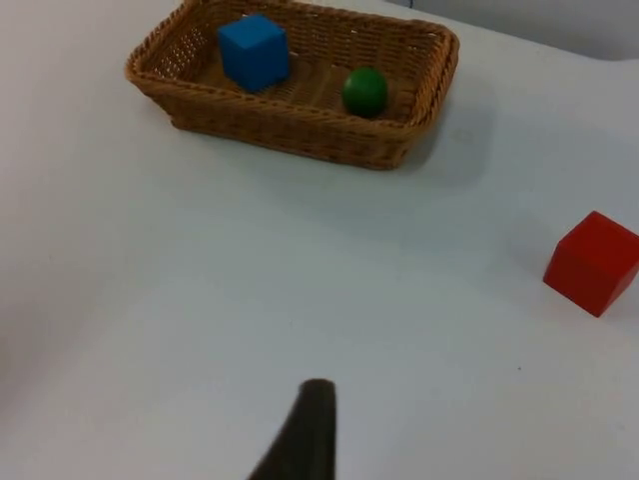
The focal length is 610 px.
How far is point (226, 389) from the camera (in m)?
0.427
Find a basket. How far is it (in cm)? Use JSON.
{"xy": [298, 117], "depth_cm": 52.4}
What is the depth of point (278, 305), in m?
0.474
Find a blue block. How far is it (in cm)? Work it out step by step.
Location: (254, 45)
Edges: (221, 59), (286, 47)
Size in pixels = sqrt((286 - 221)^2 + (59 - 47)^2) = 66 px
Real size: about 6.9 cm
Distance = focal length * real size / size in pixels = 610 * 6.9 / 66 = 63.8 cm
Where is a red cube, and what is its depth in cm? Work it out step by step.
Location: (593, 265)
Edges: (570, 299), (619, 225)
Size in pixels = sqrt((619 - 570)^2 + (299 - 225)^2) = 89 px
Real size: about 6.5 cm
Distance = focal length * real size / size in pixels = 610 * 6.5 / 89 = 44.6 cm
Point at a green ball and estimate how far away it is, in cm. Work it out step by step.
Location: (364, 92)
Edges: (342, 92), (387, 92)
Size in pixels = 387 - 342 = 45 px
Real size: about 4.3 cm
Distance = focal length * real size / size in pixels = 610 * 4.3 / 45 = 58.3 cm
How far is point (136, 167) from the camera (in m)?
0.583
